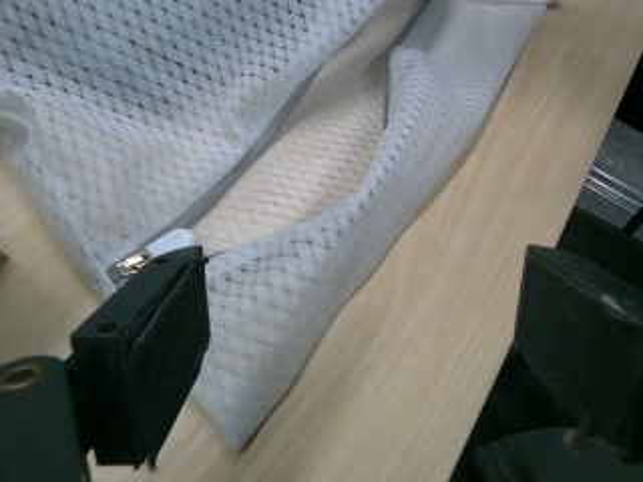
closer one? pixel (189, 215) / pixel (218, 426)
pixel (218, 426)
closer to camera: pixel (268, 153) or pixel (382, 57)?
pixel (268, 153)
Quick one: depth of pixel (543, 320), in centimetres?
8.4 cm
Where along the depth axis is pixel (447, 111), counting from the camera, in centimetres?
20.7 cm
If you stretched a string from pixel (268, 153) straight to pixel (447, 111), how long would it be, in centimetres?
8.8 cm
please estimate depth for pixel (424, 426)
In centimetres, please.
16.1 cm
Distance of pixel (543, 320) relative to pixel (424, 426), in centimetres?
9.3 cm
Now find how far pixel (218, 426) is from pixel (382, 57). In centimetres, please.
21.8 cm
